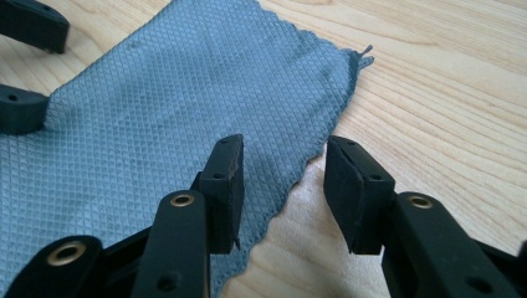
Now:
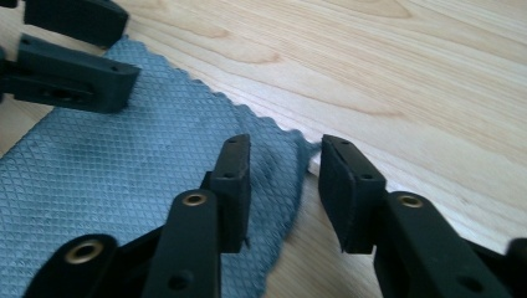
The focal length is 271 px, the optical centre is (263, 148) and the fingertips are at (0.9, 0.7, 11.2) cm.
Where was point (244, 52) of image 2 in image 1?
out of view
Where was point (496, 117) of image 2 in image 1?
[520, 49]
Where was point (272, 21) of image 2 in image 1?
out of view
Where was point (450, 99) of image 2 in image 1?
[480, 36]
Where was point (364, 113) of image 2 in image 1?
[405, 42]
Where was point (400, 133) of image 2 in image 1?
[436, 57]
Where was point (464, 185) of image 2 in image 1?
[492, 95]
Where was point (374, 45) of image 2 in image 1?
out of view
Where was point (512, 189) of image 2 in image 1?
out of view
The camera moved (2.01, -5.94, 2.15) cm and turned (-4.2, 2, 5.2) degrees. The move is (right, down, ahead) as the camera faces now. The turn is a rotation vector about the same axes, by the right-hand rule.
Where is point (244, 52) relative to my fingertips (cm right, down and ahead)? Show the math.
In image 1: out of view, so can't triangulate
Estimated depth ≈ 14.2 cm
Right of the camera = (x − centre x) × depth ÷ focal length = (244 − 263) × 14.2 ÷ 271 = -1.0 cm
Down from the camera = (y − centre y) × depth ÷ focal length = (52 − 148) × 14.2 ÷ 271 = -5.0 cm
From the fingertips = (right, down, depth) − fingertips = (-1.0, -5.0, 14.2) − (0.9, 0.7, 11.2) = (-1.9, -5.7, 3.0) cm
Between the fingers? no
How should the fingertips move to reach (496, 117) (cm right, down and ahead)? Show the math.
In image 1: (520, 49)
Lens distortion: small
With the camera's turn undone = (520, 49) rotated by (4.2, -2, -5.2) degrees = (500, 7)
Disparity in y = 7 − 117 = -110 px
Pixels from centre = 7 − 148 = -141 px
Depth = (focal length × move down − pixels from centre × move ahead) ÷ disparity = (271 × (-5.94) − (-141) × 2.15) ÷ (-110) = (-1609.74 − (-303.15)) ÷ (-110) = -1306.59 ÷ (-110) = 11.9 cm
Right of the camera ≈ 10.4 cm
Down from the camera ≈ -1.4 cm
From the fingertips = (right, down, depth) − fingertips = (10.4, -1.4, 11.9) − (0.9, 0.7, 11.2) = (9.5, -2.1, 0.7) cm
Between the fingers? no
